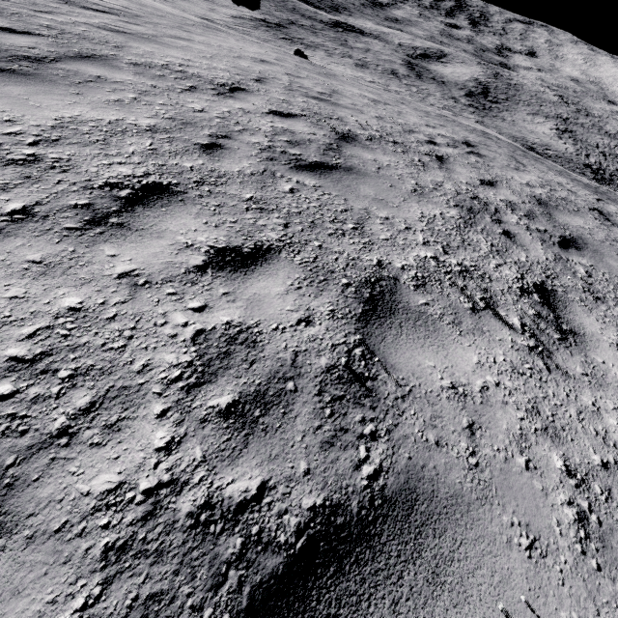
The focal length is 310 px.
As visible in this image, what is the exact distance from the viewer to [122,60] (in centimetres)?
500

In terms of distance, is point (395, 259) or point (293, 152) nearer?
point (395, 259)

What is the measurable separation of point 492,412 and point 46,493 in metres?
2.37

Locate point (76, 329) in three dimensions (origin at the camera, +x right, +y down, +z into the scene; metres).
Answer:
(-1.23, 0.11, 1.64)

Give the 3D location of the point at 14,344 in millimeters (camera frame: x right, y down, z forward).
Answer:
(-1430, 171, 1503)

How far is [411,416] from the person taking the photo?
1.84 meters

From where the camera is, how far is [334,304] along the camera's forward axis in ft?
7.66

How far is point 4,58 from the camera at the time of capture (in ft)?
12.7

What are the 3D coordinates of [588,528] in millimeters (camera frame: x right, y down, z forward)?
(1511, 1187, 1670)

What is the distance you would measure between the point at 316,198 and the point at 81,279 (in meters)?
2.43

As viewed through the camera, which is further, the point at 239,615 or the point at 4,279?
the point at 4,279

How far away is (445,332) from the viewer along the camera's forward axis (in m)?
2.47

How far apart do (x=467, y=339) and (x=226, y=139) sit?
3.61 metres

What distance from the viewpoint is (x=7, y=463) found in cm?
120

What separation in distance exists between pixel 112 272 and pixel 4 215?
0.89m

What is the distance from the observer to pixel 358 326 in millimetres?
2238

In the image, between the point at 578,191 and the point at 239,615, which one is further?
the point at 578,191

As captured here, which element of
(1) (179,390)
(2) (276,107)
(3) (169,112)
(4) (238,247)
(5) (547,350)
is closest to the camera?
(1) (179,390)

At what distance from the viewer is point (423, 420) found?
6.06 ft

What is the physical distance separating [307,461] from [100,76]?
5636mm

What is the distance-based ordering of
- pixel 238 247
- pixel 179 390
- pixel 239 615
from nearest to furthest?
pixel 239 615 → pixel 179 390 → pixel 238 247

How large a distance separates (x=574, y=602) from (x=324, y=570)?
1.19 metres

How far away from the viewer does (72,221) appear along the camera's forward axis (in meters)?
2.18
